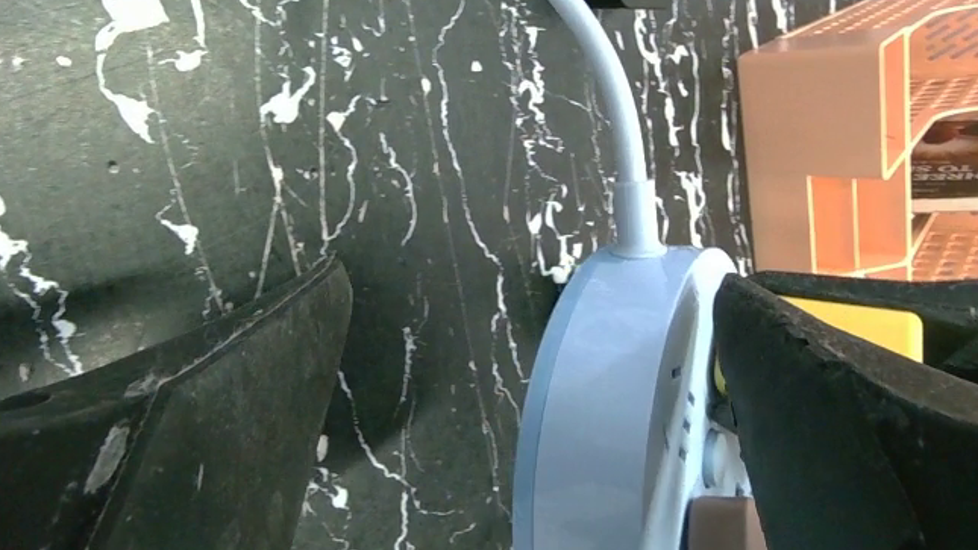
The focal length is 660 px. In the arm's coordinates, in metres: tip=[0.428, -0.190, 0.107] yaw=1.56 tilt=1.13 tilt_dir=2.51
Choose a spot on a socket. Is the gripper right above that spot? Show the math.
Socket: at (602, 408)
Going straight down, the gripper lands at: (308, 248)
Offset right in the image ≈ -0.009 m (measured parallel to the ground, though from here the point appears right of the landing spot)
Offset up in the image ≈ -0.021 m
Image right, in the arm's axes = (cos(yaw), sin(yaw)) = (cos(1.56), sin(1.56)) = (0.011, 1.000)
Image up, in the arm's axes = (-sin(yaw), cos(yaw)) = (-1.000, 0.011)
Move = offset right × image right + offset up × image up = -0.009 × (0.011, 1.000) + (-0.021) × (-1.000, 0.011) = (0.021, -0.009) m
Goal = tip + move = (0.428, -0.190) + (0.021, -0.009) = (0.449, -0.199) m
Length of the move = √(0.021² + (-0.009)²) = 0.023 m
Lined up (within 0.02 m)? 0.023 ≥ 0.02, so no
